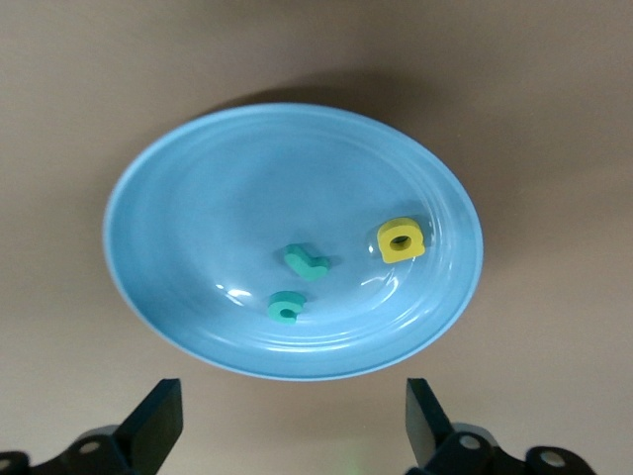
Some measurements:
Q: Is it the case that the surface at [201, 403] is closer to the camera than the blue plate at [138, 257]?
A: No
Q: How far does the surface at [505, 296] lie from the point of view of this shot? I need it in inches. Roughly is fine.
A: Roughly 10 inches
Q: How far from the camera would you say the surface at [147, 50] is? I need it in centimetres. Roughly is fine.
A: Roughly 16 centimetres
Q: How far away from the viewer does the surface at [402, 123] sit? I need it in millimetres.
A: Roughly 176 millimetres
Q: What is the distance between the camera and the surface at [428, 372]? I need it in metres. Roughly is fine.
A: Roughly 0.31 metres
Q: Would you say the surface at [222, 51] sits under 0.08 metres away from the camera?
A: No
